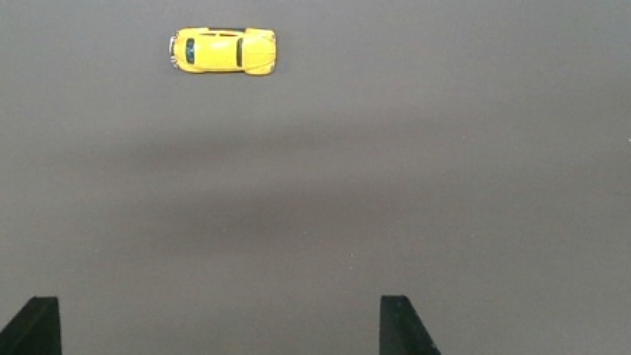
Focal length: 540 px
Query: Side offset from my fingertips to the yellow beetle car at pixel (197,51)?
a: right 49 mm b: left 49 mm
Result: b
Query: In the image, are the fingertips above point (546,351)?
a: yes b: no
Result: a
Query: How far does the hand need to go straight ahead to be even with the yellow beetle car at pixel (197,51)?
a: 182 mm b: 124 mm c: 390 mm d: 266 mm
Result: c
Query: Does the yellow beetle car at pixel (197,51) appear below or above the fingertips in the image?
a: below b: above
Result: b
